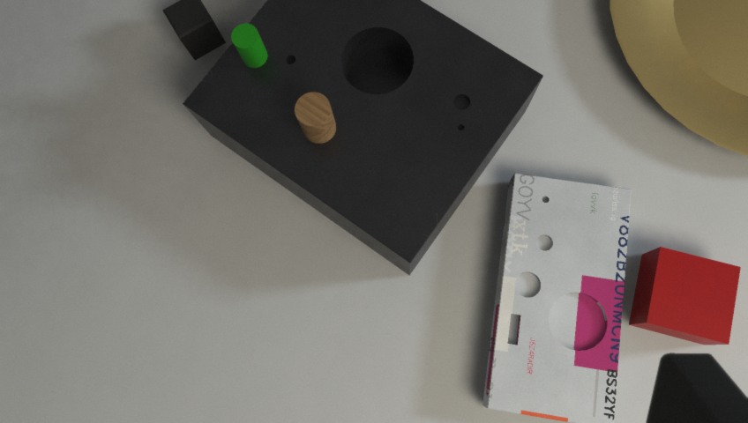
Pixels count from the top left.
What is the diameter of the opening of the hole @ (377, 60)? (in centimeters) Approximately 4.6 centimetres.
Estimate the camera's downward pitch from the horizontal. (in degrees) Approximately 77°.
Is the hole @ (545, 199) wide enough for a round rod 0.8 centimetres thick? No.
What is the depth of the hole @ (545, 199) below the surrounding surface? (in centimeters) Approximately 0.4 centimetres.
